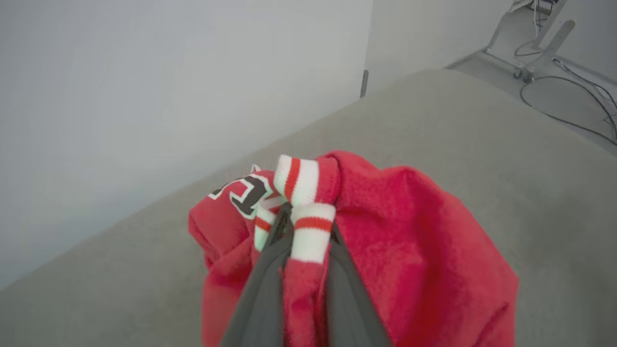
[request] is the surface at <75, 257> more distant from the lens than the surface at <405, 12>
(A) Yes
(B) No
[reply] B
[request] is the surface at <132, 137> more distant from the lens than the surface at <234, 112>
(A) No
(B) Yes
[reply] A
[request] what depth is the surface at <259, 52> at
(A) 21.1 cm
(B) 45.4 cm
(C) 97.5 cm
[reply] B
